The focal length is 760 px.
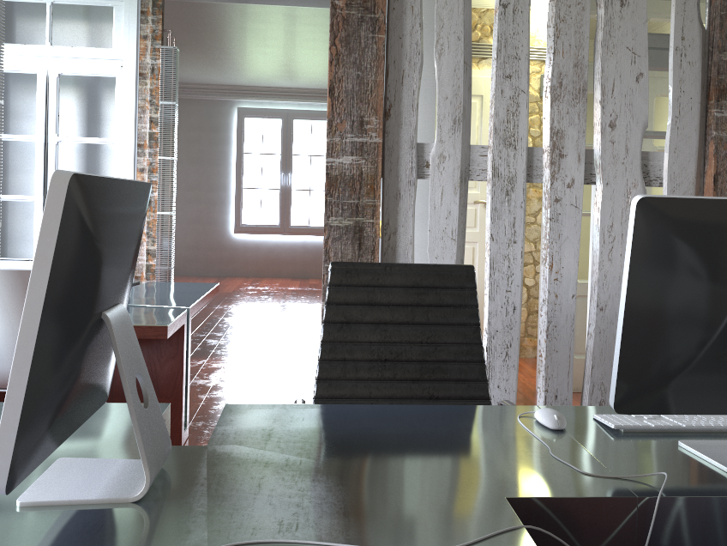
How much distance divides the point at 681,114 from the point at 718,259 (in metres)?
1.32

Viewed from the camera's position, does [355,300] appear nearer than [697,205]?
No

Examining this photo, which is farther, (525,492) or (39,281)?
(525,492)

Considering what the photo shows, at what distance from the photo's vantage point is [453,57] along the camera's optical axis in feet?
7.97

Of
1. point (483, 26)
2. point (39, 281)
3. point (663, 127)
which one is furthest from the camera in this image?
point (663, 127)

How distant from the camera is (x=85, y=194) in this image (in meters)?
1.01

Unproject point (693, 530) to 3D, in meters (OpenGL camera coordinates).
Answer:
(0.53, -0.41, -1.23)

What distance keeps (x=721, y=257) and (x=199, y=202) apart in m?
11.2

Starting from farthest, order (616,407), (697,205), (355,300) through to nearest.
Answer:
(355,300)
(616,407)
(697,205)

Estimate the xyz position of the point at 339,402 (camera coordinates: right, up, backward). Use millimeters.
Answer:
(-65, -346, -2074)

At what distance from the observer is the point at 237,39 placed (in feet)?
27.6

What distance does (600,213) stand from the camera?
2508 millimetres

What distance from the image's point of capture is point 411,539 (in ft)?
3.46

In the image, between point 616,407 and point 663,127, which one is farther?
point 663,127

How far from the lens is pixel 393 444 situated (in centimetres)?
146

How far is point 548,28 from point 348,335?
48.1 inches

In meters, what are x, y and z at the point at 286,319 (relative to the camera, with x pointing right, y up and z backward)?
(-0.78, -0.47, -7.82)

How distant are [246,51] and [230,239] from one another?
3.80m

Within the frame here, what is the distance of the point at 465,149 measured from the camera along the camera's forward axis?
2.47 meters

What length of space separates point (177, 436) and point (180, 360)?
0.37 metres

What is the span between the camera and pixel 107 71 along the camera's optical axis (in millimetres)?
5427

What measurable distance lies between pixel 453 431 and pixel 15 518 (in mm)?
808

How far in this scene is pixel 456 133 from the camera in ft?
8.05
